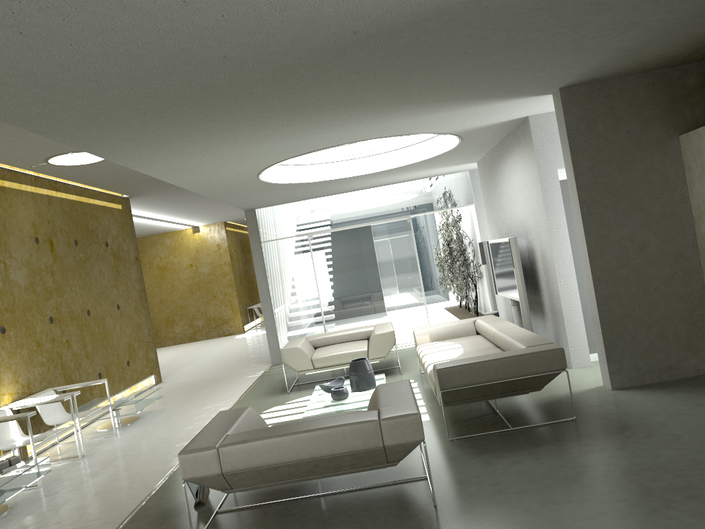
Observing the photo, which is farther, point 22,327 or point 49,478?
point 22,327

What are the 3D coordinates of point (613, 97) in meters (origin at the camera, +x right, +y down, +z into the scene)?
(2.29, -1.47, 5.36)

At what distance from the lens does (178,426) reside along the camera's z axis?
7.03 metres

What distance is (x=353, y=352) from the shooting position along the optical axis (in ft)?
25.3

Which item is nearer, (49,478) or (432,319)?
(49,478)

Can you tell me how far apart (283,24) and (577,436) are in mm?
3402

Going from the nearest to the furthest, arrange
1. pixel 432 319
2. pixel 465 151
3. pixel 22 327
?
pixel 22 327 → pixel 465 151 → pixel 432 319

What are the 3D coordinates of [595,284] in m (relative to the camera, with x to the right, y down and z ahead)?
(2.15, 0.17, 5.38)

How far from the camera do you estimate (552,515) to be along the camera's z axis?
3254mm

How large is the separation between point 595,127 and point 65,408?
6775 millimetres

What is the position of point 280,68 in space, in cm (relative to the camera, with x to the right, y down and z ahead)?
(-42, -114, 356)

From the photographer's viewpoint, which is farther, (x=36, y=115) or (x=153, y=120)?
(x=153, y=120)

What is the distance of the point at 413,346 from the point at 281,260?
8.81 feet

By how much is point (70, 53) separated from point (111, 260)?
24.0ft

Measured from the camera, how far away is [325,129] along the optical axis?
535 centimetres

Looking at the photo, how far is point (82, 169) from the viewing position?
7893 mm

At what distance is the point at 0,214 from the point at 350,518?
5521 mm

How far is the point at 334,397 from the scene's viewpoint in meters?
5.94

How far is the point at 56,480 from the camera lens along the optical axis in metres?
5.65

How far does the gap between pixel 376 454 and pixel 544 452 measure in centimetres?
129

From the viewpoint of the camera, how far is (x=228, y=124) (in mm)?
4608

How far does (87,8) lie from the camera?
2.44 m

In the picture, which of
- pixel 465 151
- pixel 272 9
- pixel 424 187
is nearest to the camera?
pixel 272 9
